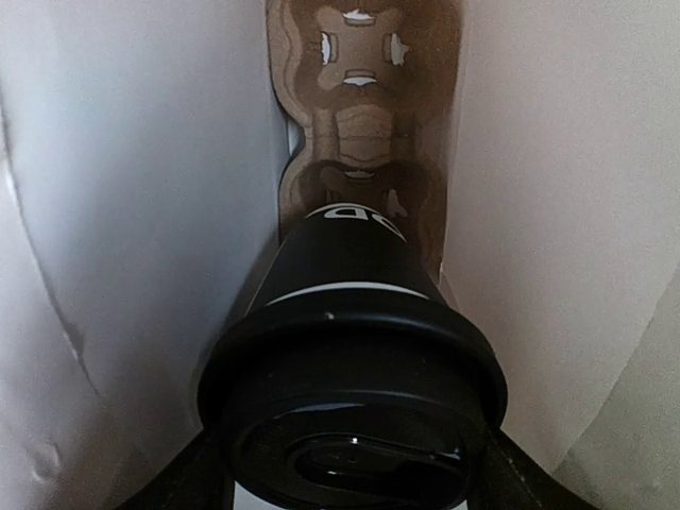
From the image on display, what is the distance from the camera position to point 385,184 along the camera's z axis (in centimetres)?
24.7

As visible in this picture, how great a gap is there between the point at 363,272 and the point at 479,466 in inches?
2.36

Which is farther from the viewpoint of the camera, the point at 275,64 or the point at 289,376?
the point at 275,64

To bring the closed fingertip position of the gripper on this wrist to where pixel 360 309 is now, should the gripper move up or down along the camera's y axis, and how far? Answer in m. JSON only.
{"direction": "up", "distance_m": 0.043}

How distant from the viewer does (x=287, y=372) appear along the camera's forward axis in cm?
7.0

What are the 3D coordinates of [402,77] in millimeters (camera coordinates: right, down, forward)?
(38, -116, 218)

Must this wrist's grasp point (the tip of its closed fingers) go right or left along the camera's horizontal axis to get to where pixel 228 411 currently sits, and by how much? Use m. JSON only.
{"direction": "left", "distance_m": 0.028}

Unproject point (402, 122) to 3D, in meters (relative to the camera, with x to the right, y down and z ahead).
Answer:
(0.038, -0.086, 0.227)

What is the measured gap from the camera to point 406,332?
75 millimetres

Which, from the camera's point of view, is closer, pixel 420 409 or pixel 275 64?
pixel 420 409

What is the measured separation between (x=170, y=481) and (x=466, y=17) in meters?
0.256

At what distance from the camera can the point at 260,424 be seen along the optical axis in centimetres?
7.0

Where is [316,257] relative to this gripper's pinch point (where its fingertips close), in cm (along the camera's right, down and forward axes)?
(-1.0, -5.3, 1.6)

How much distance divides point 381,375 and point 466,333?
0.023 m

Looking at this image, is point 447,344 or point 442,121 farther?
point 442,121

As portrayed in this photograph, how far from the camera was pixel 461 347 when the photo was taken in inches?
3.02

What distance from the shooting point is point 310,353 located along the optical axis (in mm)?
72

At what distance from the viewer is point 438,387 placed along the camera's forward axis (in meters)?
0.070

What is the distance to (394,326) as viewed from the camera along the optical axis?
2.93 inches

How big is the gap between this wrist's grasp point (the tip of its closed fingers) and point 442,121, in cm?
20.3

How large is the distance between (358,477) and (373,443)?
21 mm

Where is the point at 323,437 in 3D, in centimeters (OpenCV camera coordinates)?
(-0.5, 4.2, 7.5)

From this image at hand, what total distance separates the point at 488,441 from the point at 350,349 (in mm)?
45

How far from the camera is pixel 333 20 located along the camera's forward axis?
0.671 ft

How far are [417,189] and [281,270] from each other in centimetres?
16.0
